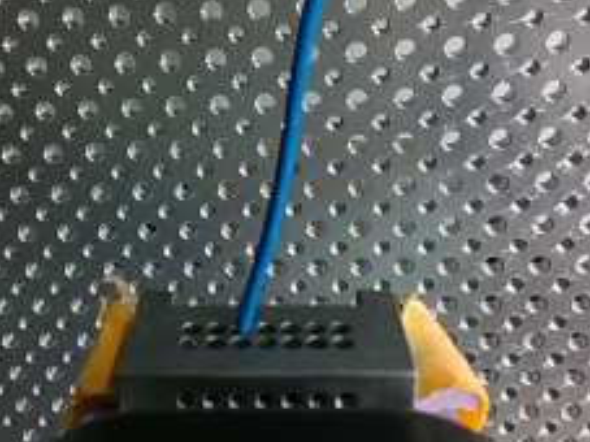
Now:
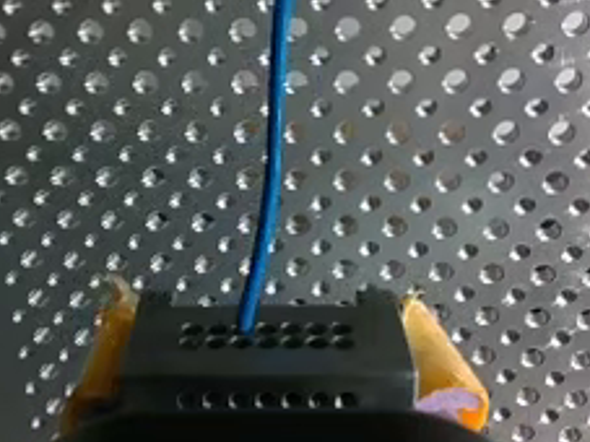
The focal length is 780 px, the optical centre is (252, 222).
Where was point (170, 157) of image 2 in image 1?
[120, 214]
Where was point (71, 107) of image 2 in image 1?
[31, 175]
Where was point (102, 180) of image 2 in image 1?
[62, 236]
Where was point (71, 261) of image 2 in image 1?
[38, 307]
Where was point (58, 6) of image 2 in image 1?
[16, 90]
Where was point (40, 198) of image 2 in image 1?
[8, 253]
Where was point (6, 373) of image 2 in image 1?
out of view
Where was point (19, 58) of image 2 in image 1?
out of view
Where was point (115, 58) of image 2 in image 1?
[68, 132]
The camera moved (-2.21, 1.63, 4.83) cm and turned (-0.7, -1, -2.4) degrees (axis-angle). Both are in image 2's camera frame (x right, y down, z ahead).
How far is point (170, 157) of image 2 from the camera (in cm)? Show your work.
Same point in image 1: (120, 214)
Lens distortion: small
Corrected for the turn = (120, 214) rotated by (0.7, 1, 2.4) degrees = (135, 199)
Parallax in y = 199 − 157 = 42 px
Pixels from centre = 199 − 222 = -23 px
Depth = (focal length × move down − pixels from centre × move ahead) / parallax = (780 × 1.63 − (-23) × 4.83) / 42 = (1271.4 − (-111.09)) / 42 = 1382.49 / 42 = 32.9 cm
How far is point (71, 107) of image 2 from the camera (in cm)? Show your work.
Same point in image 1: (31, 175)
Lens distortion: small
Corrected for the turn = (31, 175) rotated by (0.7, 1, 2.4) degrees = (48, 157)
Parallax in y = 157 − 107 = 50 px
Pixels from centre = 157 − 222 = -65 px
Depth = (focal length × move down − pixels from centre × move ahead) / parallax = (780 × 1.63 − (-65) × 4.83) / 50 = (1271.4 − (-313.95)) / 50 = 1585.35 / 50 = 31.7 cm
